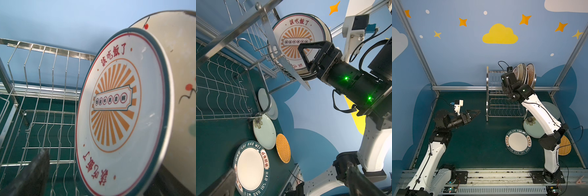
gripper advance to level with the sunburst plate at pixel (116, 109) (inches): 1.5
required lateral move for the sunburst plate at pixel (116, 109): right
